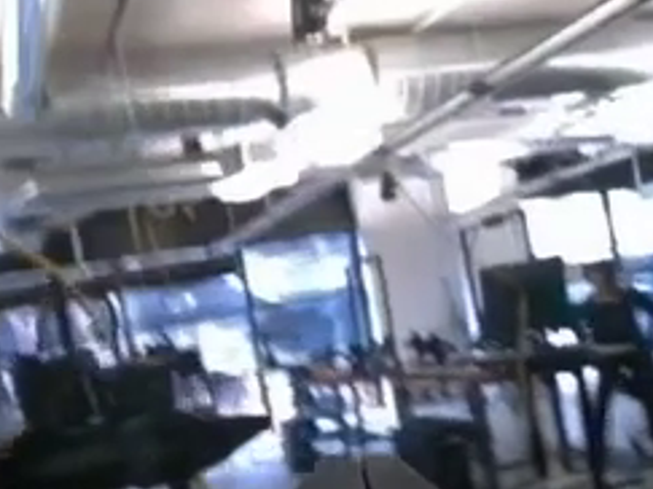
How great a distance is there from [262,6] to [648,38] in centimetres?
208.0

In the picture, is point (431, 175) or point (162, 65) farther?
point (431, 175)

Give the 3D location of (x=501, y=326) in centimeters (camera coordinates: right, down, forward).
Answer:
(88.7, 42.6, 446.3)

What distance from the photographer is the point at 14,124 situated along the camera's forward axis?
4.448 meters

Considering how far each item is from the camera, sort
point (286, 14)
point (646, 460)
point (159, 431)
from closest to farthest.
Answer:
point (159, 431) < point (286, 14) < point (646, 460)

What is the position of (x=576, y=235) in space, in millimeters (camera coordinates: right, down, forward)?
(1429, -42, 5094)

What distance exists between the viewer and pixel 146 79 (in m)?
4.569

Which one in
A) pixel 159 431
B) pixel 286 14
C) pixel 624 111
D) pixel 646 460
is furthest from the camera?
pixel 624 111

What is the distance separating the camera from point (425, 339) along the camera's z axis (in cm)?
507.1

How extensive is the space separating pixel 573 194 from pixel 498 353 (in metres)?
1.206

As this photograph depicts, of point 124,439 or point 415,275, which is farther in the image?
point 415,275

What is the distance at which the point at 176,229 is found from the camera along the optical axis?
5059mm

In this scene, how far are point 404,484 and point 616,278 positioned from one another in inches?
203.58

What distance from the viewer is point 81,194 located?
491.0 centimetres

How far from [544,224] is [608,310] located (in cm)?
75.8

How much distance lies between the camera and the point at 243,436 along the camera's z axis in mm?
746

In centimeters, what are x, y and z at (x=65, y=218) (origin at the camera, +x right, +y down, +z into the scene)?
(-148.7, -14.0, 492.7)

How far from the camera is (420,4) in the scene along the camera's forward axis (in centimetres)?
445.7

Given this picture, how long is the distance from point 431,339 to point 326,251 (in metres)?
0.802

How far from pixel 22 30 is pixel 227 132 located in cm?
154.2

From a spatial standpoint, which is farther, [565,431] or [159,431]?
[565,431]

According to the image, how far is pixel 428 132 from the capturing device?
509.9 centimetres

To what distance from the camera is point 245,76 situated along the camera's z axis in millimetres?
4668
